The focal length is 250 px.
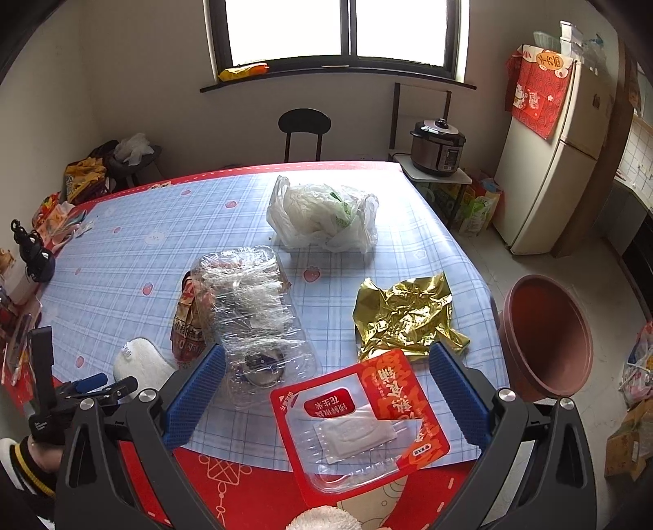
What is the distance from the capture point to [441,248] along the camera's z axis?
0.363 m

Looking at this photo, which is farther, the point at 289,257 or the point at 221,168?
the point at 221,168

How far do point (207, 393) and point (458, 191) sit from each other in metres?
1.515

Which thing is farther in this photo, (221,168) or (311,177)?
(221,168)

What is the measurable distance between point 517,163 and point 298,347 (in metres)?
1.693

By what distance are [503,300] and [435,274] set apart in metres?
1.184

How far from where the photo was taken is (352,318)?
32.6 cm

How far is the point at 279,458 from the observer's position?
214mm

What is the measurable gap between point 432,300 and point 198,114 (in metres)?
1.450

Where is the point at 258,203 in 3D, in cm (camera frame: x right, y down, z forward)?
(-14.0, -14.5, 50.7)

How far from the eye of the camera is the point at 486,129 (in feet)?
4.063

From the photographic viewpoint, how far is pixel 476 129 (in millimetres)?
1255

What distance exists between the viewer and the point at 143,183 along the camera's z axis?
1.182 m

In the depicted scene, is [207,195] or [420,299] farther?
[207,195]

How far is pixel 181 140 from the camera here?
1151mm

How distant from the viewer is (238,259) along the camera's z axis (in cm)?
27.9

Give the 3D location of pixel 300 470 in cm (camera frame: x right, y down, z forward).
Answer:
(-2.1, 17.7, 17.1)

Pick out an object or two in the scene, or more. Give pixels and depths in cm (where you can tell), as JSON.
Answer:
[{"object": "chair", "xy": [304, 126], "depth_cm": 95.6}, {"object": "white plastic bag", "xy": [322, 216], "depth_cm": 36.6}, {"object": "black bottle", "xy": [34, 252]}, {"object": "crumpled red-brown paper bag", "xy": [189, 322], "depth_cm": 24.9}, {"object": "table", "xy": [122, 261], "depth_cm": 42.1}, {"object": "clear plastic clamshell", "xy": [253, 310]}]
